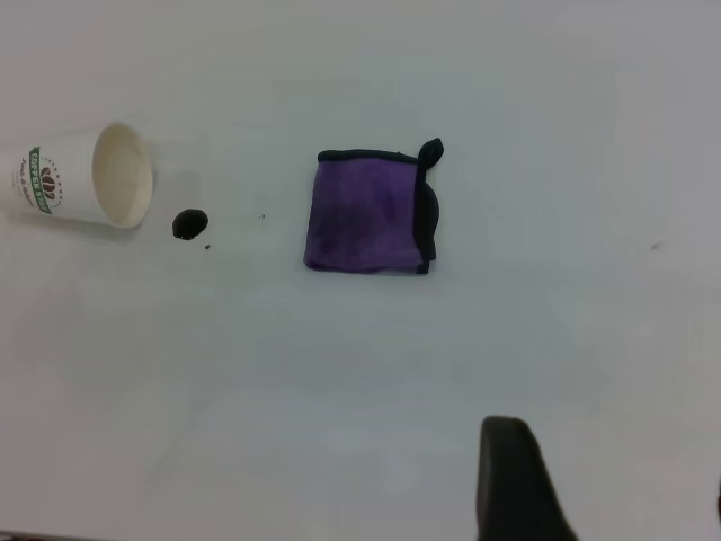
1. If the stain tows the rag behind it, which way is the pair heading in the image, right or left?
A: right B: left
B: left
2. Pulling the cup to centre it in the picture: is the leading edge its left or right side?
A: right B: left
A: right
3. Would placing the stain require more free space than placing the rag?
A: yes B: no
B: no
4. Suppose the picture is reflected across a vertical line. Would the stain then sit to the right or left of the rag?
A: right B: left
A: right
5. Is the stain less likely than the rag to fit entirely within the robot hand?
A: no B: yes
A: no
